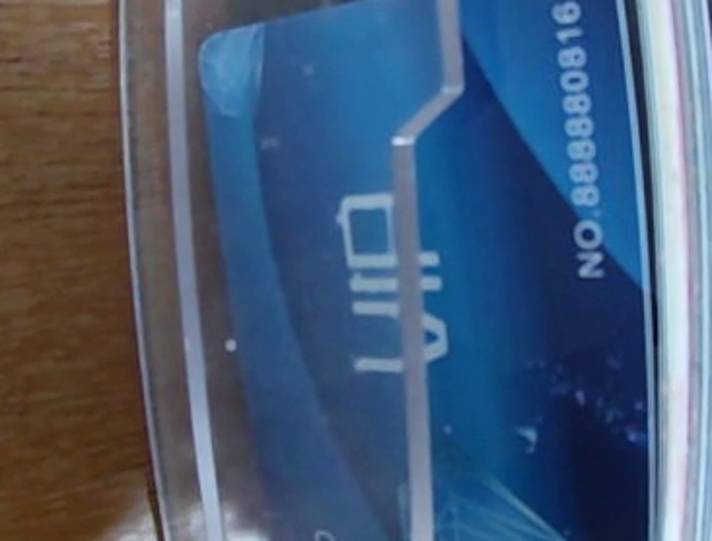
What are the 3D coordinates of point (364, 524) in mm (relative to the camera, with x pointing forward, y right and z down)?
(91, 1, 29)

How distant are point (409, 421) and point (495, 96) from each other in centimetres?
3.4

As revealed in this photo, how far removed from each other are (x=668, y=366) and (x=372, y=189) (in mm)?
34

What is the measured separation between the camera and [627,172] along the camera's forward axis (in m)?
0.07

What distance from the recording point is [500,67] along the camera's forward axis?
0.237 ft

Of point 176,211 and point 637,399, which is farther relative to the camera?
point 176,211

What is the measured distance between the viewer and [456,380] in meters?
0.08

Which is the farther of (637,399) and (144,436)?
(144,436)

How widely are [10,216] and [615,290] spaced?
0.232 feet

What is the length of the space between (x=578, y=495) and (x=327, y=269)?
36 millimetres

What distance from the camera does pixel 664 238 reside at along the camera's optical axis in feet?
0.23

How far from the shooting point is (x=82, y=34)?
99 mm

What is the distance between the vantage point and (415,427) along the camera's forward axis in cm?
8.3

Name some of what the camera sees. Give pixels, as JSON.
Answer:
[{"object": "clear rack", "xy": [150, 246]}]

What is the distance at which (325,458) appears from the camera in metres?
0.09

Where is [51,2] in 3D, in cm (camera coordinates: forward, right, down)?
(9.6, -4.0, -3.4)

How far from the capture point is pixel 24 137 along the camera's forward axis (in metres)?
0.10
